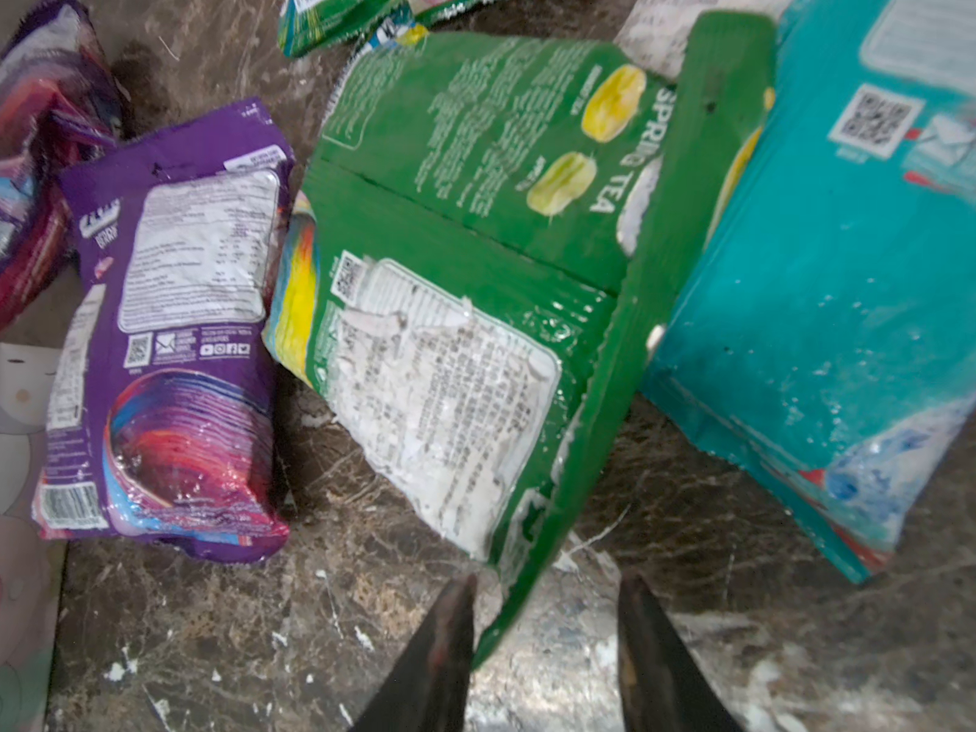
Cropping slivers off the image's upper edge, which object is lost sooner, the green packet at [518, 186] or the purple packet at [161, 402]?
The green packet.

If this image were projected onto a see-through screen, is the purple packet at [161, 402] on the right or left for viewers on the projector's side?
Left.

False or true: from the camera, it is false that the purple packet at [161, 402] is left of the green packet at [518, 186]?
False.

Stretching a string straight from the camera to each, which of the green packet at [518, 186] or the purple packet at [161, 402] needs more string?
The purple packet.

